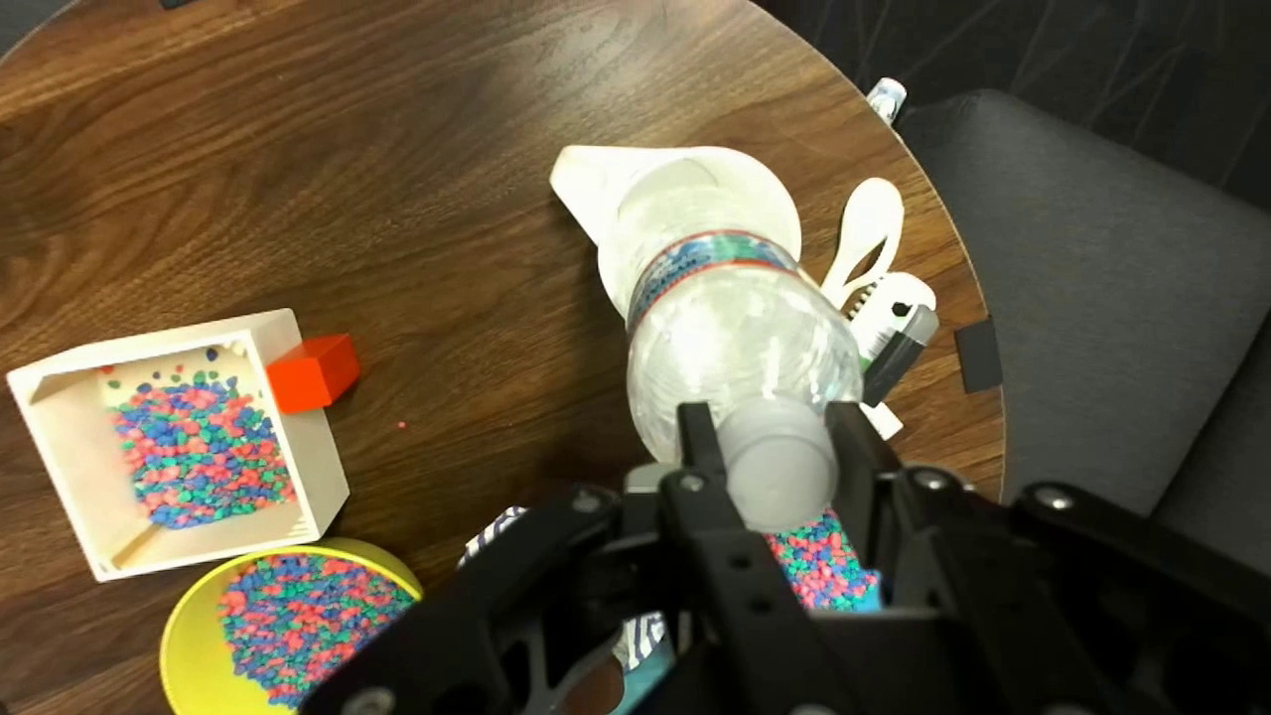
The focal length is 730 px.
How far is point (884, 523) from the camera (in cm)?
13.4
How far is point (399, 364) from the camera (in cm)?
47.7
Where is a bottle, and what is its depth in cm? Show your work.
Pixel: (743, 344)
Edges: (627, 377), (851, 335)
Span in pixels = sqrt((851 - 627)^2 + (377 - 335)^2) = 228 px
Physical span: about 6.1 cm
Distance = focal length * physical span / span in pixels = 730 * 6.1 / 228 = 19.5 cm
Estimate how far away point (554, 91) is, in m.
0.437
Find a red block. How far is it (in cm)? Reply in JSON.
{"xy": [315, 370], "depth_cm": 41.1}
